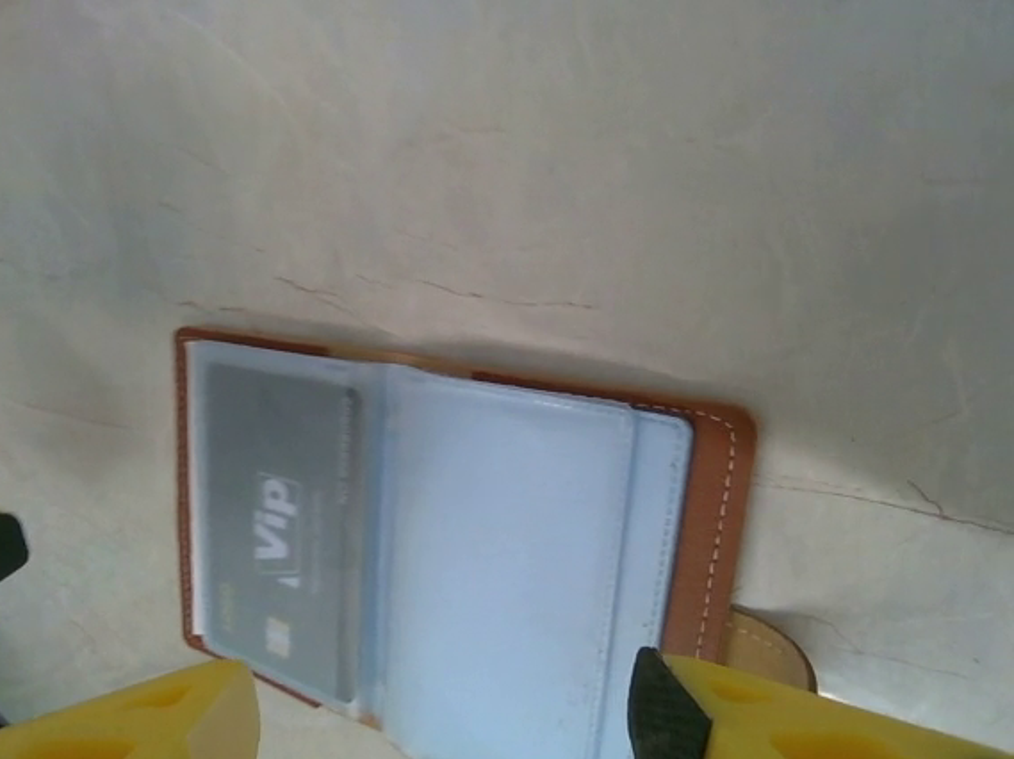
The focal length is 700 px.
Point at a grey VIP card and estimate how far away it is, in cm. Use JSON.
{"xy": [284, 458], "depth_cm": 18.1}
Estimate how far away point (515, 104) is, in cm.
14.3
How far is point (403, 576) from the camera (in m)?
0.167
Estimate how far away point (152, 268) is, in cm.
21.3
